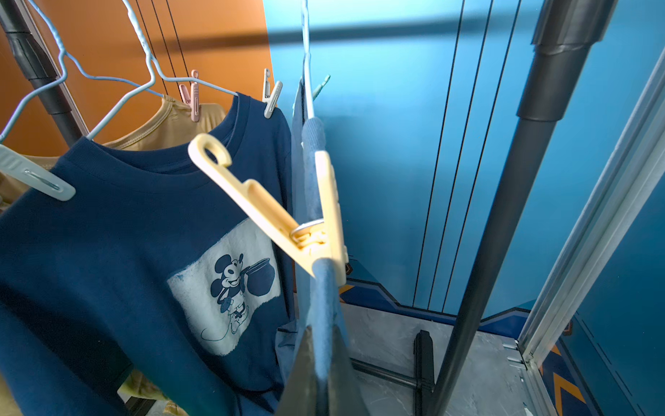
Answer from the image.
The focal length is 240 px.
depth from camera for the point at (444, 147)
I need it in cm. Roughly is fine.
46
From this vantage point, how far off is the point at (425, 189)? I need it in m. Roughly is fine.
0.51
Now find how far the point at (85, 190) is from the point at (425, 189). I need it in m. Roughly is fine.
0.51
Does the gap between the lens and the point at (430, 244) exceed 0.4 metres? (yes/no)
yes
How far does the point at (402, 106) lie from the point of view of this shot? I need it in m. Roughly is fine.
0.44
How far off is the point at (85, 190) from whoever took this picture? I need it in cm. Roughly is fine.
21
